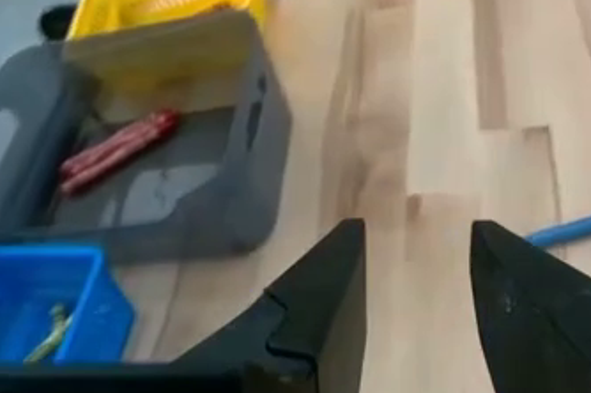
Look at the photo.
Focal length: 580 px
If an object at the centre and the grey bin seen at column 188, row 202 were listed from left to right, would the grey bin seen at column 188, row 202 be listed before or after the centre object? Answer: before
With x growing to the right, is centre_x minus the grey bin seen at column 188, row 202's x less than zero? Answer: no
